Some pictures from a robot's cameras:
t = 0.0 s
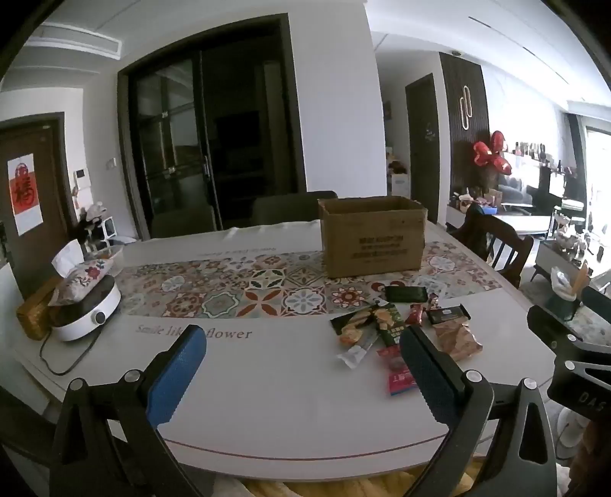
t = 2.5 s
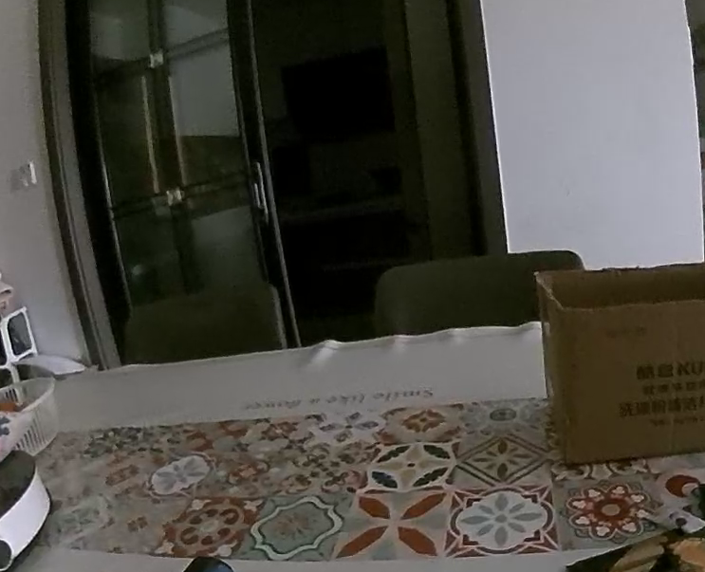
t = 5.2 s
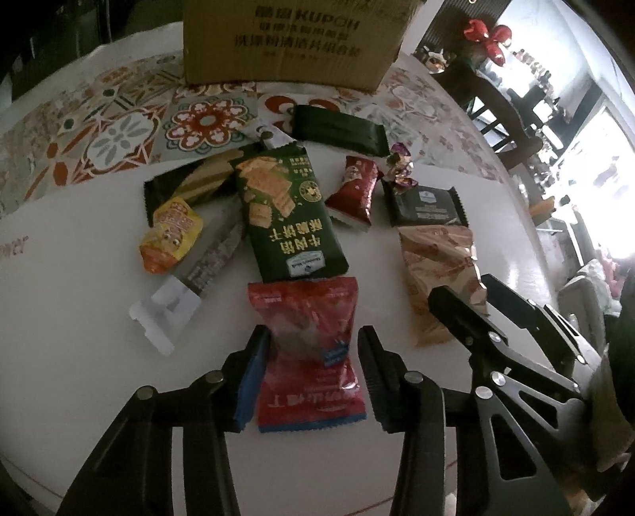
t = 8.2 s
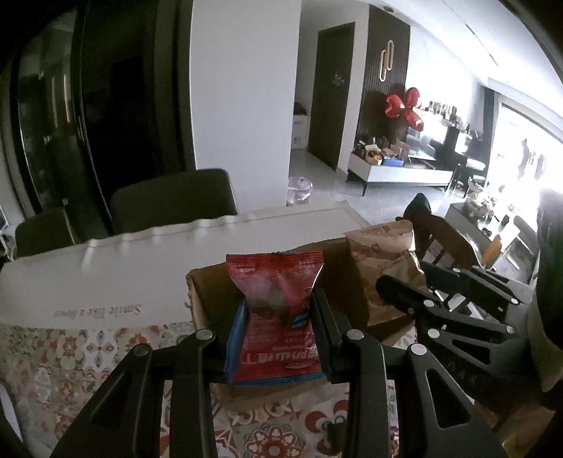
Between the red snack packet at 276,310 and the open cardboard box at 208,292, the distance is 0.167 meters.
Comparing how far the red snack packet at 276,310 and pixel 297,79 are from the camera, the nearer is the red snack packet at 276,310.
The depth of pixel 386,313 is 0.145 meters.
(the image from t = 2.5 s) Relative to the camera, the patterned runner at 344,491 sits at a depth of 0.526 meters.
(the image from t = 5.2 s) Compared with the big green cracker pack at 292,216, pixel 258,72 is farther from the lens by 0.062 meters.
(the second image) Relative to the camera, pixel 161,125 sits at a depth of 1.970 meters.
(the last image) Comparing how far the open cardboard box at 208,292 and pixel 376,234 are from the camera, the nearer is pixel 376,234.
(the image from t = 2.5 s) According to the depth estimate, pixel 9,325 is 2.015 meters from the camera.
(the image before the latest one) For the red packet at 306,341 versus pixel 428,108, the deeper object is pixel 428,108.
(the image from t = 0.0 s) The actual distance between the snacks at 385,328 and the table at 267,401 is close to 0.207 meters.
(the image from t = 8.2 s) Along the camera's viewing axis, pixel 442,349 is 0.069 meters out.
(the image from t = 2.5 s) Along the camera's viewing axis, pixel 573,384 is 0.463 meters out.
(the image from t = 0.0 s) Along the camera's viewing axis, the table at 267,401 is 0.266 meters out.
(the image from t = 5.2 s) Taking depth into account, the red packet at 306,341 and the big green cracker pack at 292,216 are 0.066 meters apart.
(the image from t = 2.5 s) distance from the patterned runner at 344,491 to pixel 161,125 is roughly 1.776 meters
